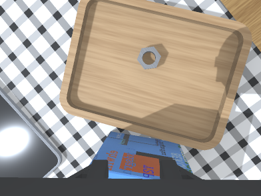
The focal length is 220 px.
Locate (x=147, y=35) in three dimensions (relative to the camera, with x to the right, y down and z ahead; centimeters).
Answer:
(1.6, -5.9, 20.5)

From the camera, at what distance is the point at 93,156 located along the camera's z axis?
0.226 m

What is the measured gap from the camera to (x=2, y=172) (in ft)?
0.745

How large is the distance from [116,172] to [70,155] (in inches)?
4.28

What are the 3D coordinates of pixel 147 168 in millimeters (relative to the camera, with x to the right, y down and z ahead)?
(11, 48, 146)

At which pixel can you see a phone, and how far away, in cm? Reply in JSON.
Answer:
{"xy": [0, 128], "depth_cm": 22.2}

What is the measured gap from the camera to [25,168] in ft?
0.736

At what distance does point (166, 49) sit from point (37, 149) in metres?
0.164

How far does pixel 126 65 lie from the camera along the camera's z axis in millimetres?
210

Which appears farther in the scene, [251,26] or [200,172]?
[251,26]

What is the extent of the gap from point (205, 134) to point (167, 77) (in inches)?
2.60

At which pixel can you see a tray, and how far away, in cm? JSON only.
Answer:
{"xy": [165, 91], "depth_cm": 20.9}

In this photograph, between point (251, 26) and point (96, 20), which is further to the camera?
point (251, 26)

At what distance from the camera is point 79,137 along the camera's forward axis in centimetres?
22.5

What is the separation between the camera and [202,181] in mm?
47

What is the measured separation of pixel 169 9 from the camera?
7.50 inches

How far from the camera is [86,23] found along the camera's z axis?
0.208 m

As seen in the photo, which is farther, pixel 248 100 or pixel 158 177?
pixel 248 100

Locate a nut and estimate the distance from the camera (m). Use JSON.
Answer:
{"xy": [150, 51], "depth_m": 0.196}

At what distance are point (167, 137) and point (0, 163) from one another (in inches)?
6.92
